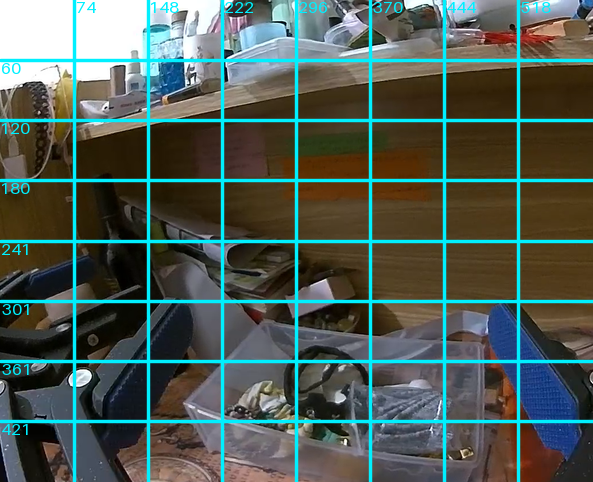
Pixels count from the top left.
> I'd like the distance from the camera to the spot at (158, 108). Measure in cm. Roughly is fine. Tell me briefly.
Looks like 30 centimeters.
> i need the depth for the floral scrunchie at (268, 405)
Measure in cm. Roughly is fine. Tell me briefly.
Somewhere near 33 centimeters.
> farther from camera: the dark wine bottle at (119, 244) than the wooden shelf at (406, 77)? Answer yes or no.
Yes.
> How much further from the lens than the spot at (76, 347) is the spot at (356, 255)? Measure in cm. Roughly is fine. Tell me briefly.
38 centimeters more distance.
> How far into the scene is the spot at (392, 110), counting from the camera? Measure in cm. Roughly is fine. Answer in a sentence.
The spot at (392, 110) sits about 40 centimeters away.
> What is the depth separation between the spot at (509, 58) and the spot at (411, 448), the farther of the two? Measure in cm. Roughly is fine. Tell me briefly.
8 centimeters farther.
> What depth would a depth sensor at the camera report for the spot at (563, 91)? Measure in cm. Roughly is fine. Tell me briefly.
Roughly 28 centimeters.
